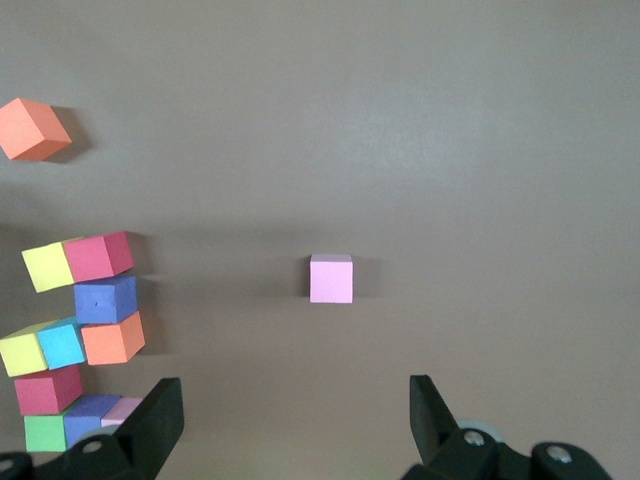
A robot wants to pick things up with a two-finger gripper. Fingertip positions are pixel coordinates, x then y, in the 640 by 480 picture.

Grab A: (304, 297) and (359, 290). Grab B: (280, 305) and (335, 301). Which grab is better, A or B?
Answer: A

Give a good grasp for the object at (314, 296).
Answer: [[305, 276], [358, 277]]

